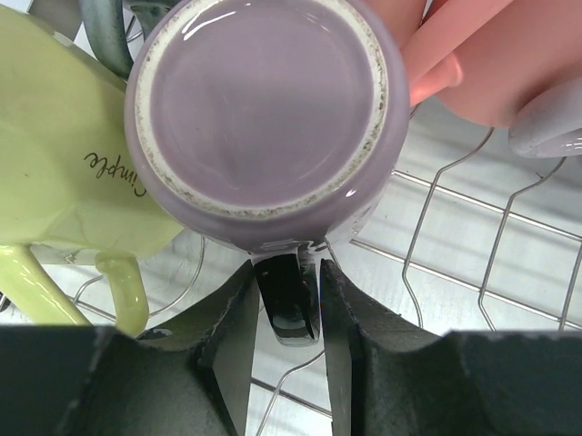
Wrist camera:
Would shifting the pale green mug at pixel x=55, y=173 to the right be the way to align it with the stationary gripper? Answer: yes
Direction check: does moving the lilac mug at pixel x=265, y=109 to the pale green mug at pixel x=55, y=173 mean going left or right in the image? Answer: left
